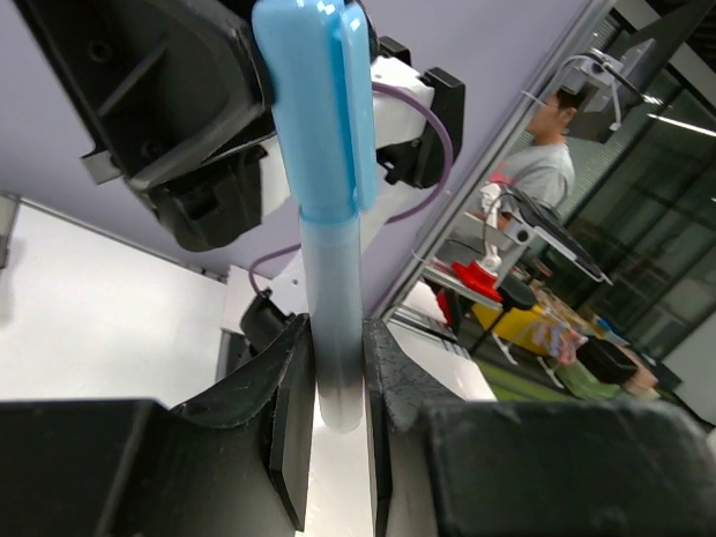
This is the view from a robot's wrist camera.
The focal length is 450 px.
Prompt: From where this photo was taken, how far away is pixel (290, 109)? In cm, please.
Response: 9 cm or so.

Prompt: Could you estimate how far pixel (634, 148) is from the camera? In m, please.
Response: About 4.32 m.

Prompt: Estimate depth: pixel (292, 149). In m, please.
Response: Maybe 0.09 m.

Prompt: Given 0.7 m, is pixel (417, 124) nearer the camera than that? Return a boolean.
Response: true

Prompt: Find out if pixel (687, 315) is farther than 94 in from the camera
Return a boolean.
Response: true

